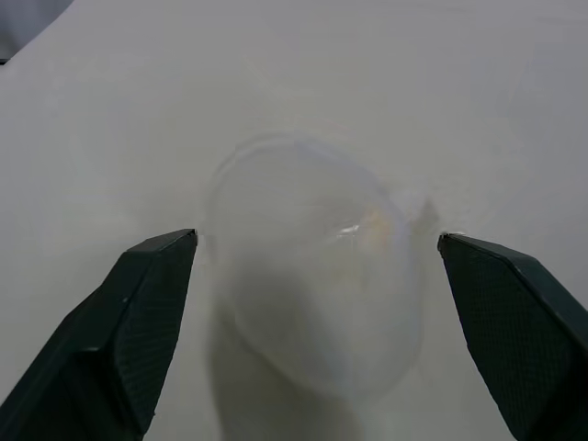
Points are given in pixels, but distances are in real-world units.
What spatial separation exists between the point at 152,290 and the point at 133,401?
19mm

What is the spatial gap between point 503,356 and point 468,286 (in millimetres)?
18

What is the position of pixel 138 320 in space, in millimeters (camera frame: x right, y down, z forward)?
(-27, 17, 64)

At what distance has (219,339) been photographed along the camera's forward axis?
0.357ft

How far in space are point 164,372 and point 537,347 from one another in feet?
0.24

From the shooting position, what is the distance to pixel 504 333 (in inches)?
2.80

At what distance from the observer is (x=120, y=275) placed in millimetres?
68

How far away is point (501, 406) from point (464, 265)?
0.101ft

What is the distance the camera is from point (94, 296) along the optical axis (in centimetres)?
6.5

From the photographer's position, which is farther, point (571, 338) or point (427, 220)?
point (427, 220)

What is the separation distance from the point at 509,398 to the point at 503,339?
1.1 cm

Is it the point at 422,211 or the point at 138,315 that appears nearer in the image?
the point at 138,315

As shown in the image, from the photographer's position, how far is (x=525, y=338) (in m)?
0.07

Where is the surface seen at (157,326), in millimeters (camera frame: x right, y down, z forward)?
(-27, 21, 71)

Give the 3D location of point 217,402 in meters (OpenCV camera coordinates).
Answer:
(-0.021, 0.050, 0.101)

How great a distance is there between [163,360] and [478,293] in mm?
70

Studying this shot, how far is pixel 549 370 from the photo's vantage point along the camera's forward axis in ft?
0.20

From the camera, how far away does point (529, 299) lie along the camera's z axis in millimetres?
65

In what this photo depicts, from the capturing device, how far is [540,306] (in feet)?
0.20

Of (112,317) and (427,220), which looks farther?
(427,220)

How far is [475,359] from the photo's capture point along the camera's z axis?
0.265ft
